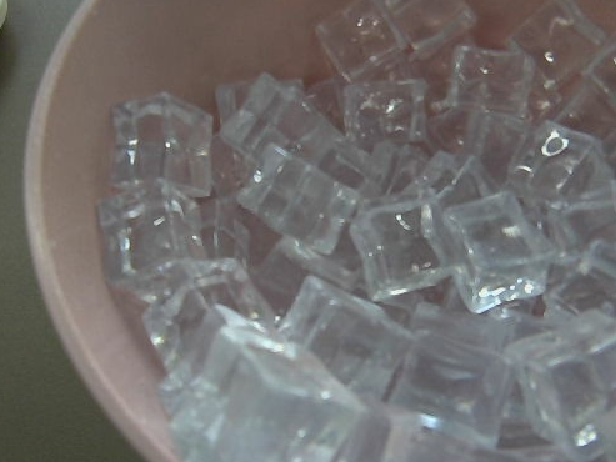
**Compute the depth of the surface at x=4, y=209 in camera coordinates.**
The surface at x=4, y=209 sits 0.236 m from the camera.

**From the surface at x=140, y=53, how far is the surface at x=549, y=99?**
The 3D distance between the surface at x=140, y=53 and the surface at x=549, y=99 comes to 0.135 m.

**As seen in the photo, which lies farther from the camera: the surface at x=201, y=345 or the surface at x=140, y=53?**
Checking the surface at x=201, y=345 against the surface at x=140, y=53, the farther from the camera turns out to be the surface at x=140, y=53.

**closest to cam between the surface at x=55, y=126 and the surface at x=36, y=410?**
Of the two, the surface at x=55, y=126 and the surface at x=36, y=410, the one nearest the camera is the surface at x=55, y=126.

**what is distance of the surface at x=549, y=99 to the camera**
The camera's distance to the surface at x=549, y=99 comes out to 0.199 m.

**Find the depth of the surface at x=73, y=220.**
The surface at x=73, y=220 has a depth from the camera of 0.141 m.

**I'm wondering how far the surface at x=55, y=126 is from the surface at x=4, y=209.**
From the surface at x=4, y=209 to the surface at x=55, y=126 it is 0.112 m.

